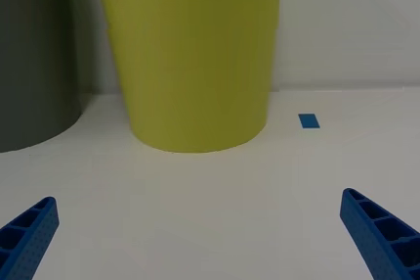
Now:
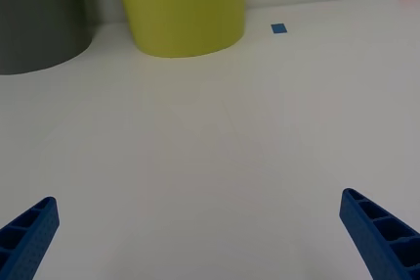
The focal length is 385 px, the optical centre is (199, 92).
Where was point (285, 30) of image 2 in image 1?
[316, 124]
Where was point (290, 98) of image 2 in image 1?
[330, 239]
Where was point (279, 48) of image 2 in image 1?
[311, 150]
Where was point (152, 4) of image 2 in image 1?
[154, 84]
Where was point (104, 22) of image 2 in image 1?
[102, 91]
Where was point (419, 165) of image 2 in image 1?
out of view
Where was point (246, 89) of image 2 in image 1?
[267, 216]
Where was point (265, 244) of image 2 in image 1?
out of view
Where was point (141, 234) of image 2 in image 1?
out of view
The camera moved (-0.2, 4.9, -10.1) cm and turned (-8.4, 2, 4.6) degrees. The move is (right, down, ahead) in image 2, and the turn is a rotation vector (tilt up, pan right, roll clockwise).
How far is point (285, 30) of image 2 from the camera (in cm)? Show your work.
Match in image 1: (316, 124)
Lens distortion: small
Corrected for the turn = (316, 124) rotated by (8.4, -2, -4.6) degrees = (301, 59)
Disparity in y = 59 - 30 = 29 px
Pixels from centre = 59 - 92 = -33 px
Depth = (focal length × move down - pixels from centre × move ahead) / disparity = (385 × 4.9 - (-33) × (-10.1)) / 29 = (1886.5 - 333.3) / 29 = 1553.2 / 29 = 53.6 cm
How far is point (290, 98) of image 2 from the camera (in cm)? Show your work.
Match in image 1: (330, 239)
Lens distortion: small
Corrected for the turn = (330, 239) rotated by (8.4, -2, -4.6) degrees = (319, 166)
Disparity in y = 166 - 98 = 68 px
Pixels from centre = 166 - 92 = 74 px
Depth = (focal length × move down - pixels from centre × move ahead) / disparity = (385 × 4.9 - 74 × (-10.1)) / 68 = (1886.5 - (-747.4)) / 68 = 2633.9 / 68 = 38.7 cm
